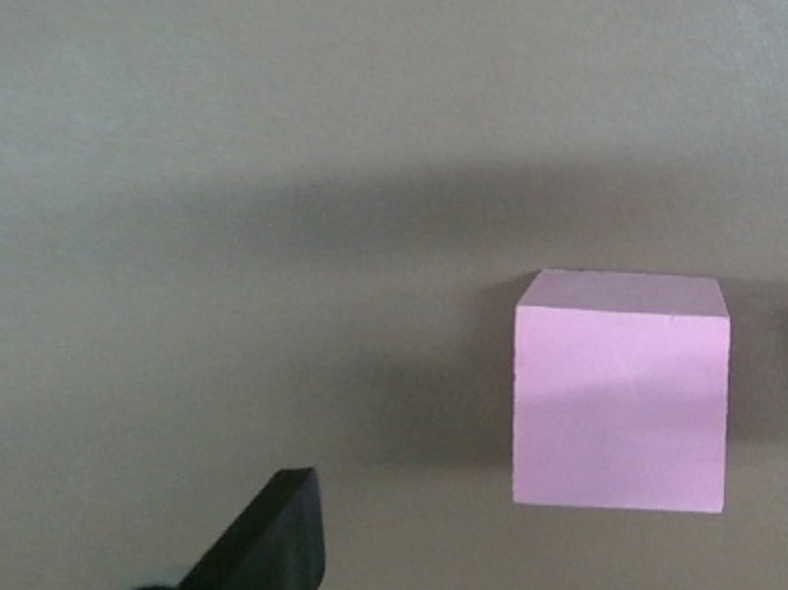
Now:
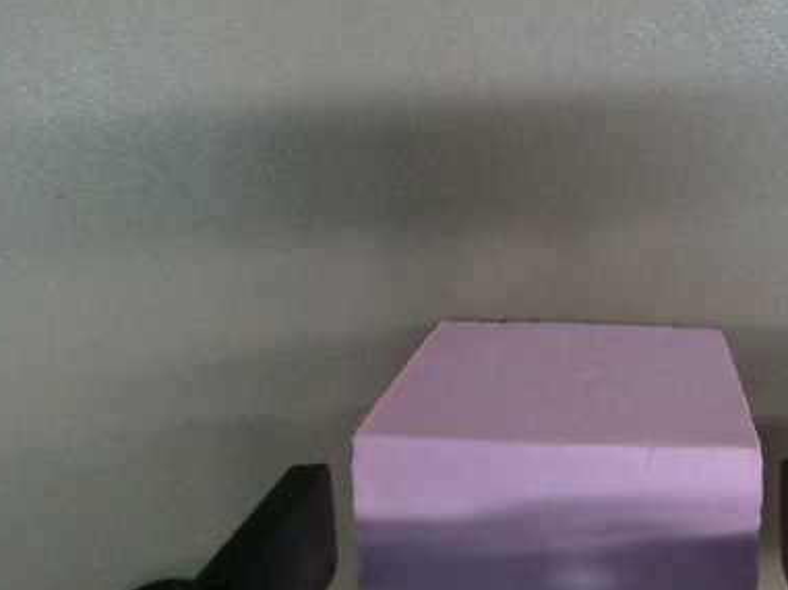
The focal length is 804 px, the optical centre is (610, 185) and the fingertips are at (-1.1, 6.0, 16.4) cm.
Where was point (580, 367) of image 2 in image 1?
[631, 288]
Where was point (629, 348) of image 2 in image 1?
[659, 283]
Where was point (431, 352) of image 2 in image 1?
[543, 280]
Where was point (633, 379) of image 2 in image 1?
[662, 294]
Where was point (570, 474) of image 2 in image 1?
[630, 328]
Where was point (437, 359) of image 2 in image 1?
[548, 283]
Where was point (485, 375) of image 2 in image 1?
[577, 289]
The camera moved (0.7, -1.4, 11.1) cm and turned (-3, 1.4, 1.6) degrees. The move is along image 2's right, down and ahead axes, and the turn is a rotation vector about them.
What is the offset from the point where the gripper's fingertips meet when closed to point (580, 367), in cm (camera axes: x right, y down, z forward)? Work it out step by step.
In image 1: (631, 288)
Lens distortion: small
With the camera's turn undone = (631, 288) rotated by (3, -1.4, -1.6) degrees = (614, 245)
Disparity in y = 245 − 367 = -122 px
Pixels from centre = 245 − 185 = 60 px
Depth = (focal length × move down − pixels from centre × move ahead) / disparity = (804 × (-1.4) − 60 × 11.1) / (-122) = (-1125.6 − 666) / (-122) = -1791.6 / (-122) = 14.7 cm
Right of the camera = (x − centre x) × depth / focal length = (580 − 610) × 14.7 / 804 = -0.5 cm
Down from the camera = (y − centre y) × depth / focal length = (367 − 185) × 14.7 / 804 = 3.3 cm
From the fingertips = (right, down, depth) − fingertips = (-0.5, 3.3, 14.7) − (-1.1, 6.0, 16.4) = (0.6, -2.7, -1.7) cm
Between the fingers? no
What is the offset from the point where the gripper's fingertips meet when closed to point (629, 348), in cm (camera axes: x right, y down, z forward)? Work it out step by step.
In image 1: (659, 283)
Lens distortion: small
With the camera's turn undone = (659, 283) rotated by (3, -1.4, -1.6) degrees = (641, 239)
Disparity in y = 239 − 348 = -109 px
Pixels from centre = 239 − 185 = 54 px
Depth = (focal length × move down − pixels from centre × move ahead) / disparity = (804 × (-1.4) − 54 × 11.1) / (-109) = (-1125.6 − 599.4) / (-109) = -1725 / (-109) = 15.8 cm
Right of the camera = (x − centre x) × depth / focal length = (629 − 610) × 15.8 / 804 = 0.4 cm
Down from the camera = (y − centre y) × depth / focal length = (348 − 185) × 15.8 / 804 = 3.2 cm
From the fingertips = (right, down, depth) − fingertips = (0.4, 3.2, 15.8) − (-1.1, 6.0, 16.4) = (1.5, -2.8, -0.6) cm
Between the fingers? no
